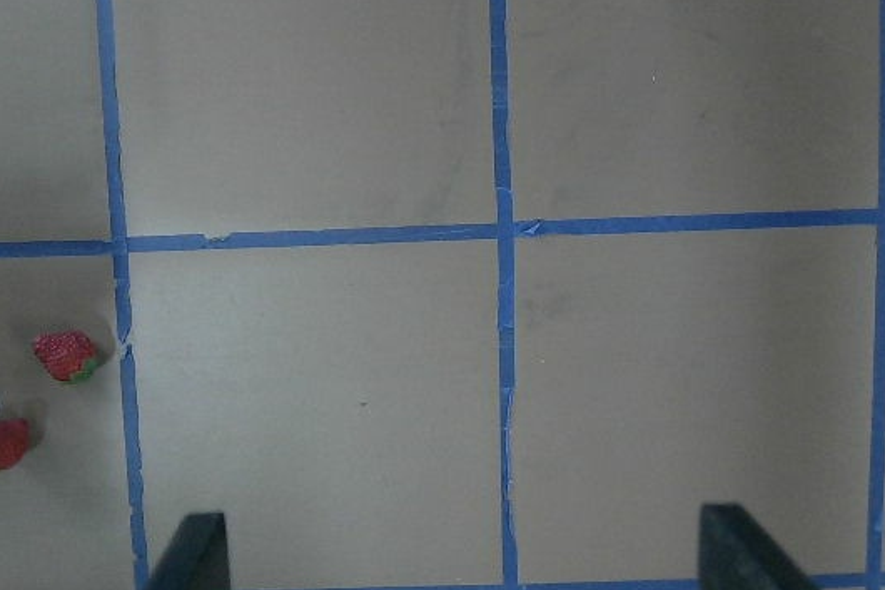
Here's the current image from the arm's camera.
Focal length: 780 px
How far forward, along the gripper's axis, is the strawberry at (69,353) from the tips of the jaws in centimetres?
Around 30.5 cm

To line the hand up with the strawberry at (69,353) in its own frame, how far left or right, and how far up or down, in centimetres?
21.6 cm to the left / 3.9 cm down

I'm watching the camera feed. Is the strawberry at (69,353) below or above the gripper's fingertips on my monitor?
Above

